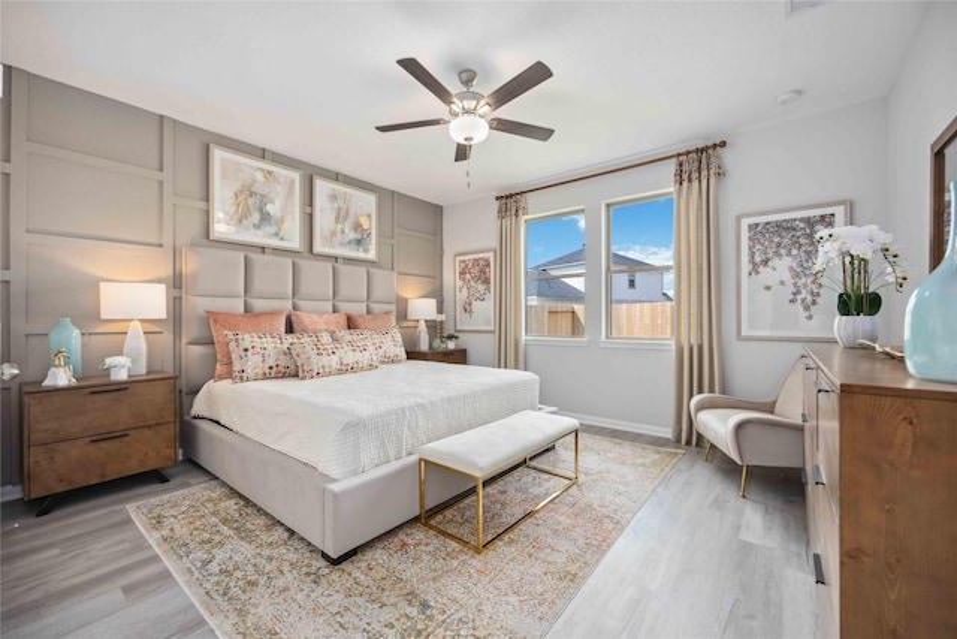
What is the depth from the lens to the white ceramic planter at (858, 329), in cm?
193.5
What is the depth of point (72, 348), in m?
2.582
